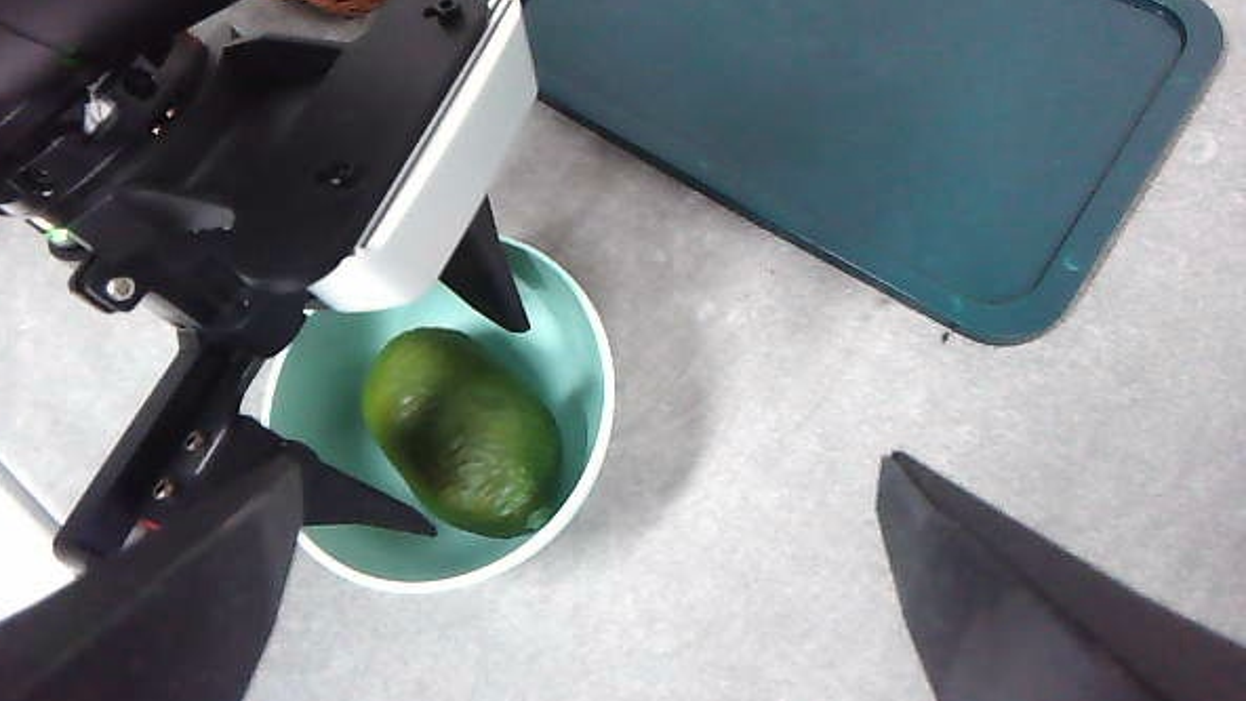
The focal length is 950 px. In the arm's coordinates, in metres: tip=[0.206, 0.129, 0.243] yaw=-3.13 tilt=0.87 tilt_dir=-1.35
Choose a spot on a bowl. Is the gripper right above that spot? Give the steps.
Bowl: at (590, 358)
Going straight down, the gripper lands at: (743, 648)
Gap right in the image ~ -0.043 m
Gap up in the image ~ 0.090 m
Image right, in the arm's axes = (cos(yaw), sin(yaw)) = (cos(-3.13), sin(-3.13)) = (-1.000, -0.012)
Image up, in the arm's axes = (-sin(yaw), cos(yaw)) = (0.012, -1.000)
Move = gap right * image right + gap up * image up = -0.043 * (-1.000, -0.012) + 0.090 * (0.012, -1.000) = (0.044, -0.089) m
Goal = tip + move = (0.206, 0.129) + (0.044, -0.089) = (0.250, 0.040) m
Distance to move = sqrt(0.044**2 + (-0.089)**2) = 0.099 m
Lined up (within 0.02 m)? 0.099 >= 0.02, so no
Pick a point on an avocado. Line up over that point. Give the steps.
Avocado: at (466, 430)
Going straight down, the gripper lands at: (743, 648)
Gap right in the image ~ -0.080 m
Gap up in the image ~ 0.061 m
Image right, in the arm's axes = (cos(yaw), sin(yaw)) = (cos(-3.13), sin(-3.13)) = (-1.000, -0.012)
Image up, in the arm's axes = (-sin(yaw), cos(yaw)) = (0.012, -1.000)
Move = gap right * image right + gap up * image up = -0.080 * (-1.000, -0.012) + 0.061 * (0.012, -1.000) = (0.081, -0.060) m
Goal = tip + move = (0.206, 0.129) + (0.081, -0.060) = (0.287, 0.069) m
Distance to move = sqrt(0.081**2 + (-0.060)**2) = 0.101 m
Lined up before moving (within 0.02 m)? 0.101 >= 0.02, so no
